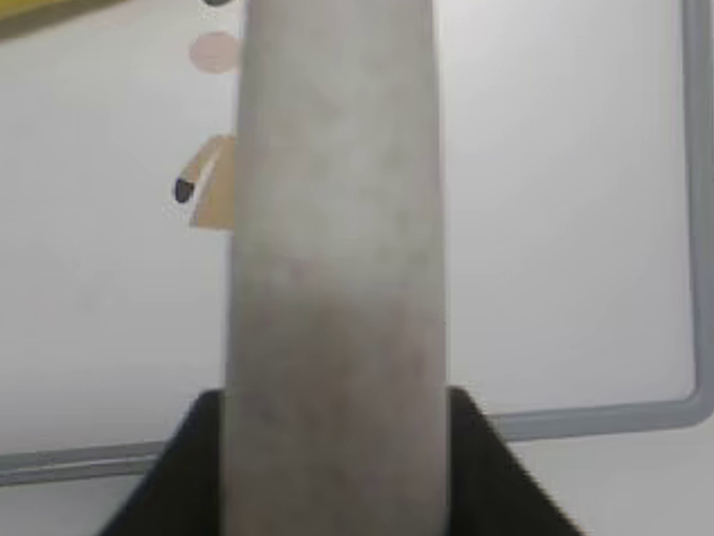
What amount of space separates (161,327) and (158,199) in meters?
0.033

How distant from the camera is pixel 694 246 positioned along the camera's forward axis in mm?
292

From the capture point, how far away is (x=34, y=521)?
29.4 cm

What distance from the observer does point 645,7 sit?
28.7 centimetres

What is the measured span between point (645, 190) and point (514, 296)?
44mm

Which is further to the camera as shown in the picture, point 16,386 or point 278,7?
point 16,386

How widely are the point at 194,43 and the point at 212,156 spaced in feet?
0.095

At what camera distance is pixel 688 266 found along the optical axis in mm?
293

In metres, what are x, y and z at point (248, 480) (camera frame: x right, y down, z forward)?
(-0.008, 0.016, 0.082)

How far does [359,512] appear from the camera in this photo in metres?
0.081

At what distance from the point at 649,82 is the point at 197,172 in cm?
12.0

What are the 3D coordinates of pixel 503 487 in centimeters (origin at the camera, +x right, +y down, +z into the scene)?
(1.3, 1.9, 9.5)

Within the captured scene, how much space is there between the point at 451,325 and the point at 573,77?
72 millimetres

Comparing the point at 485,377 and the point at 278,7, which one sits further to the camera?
the point at 485,377

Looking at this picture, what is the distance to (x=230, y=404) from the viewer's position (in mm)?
84

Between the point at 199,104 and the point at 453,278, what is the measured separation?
80 mm

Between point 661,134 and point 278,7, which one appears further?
point 661,134

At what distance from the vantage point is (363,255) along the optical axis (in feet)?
0.258

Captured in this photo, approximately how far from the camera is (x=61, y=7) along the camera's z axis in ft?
0.913

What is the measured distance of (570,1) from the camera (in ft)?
0.938

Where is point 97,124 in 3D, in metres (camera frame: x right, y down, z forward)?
(-0.066, -0.037, 0.281)
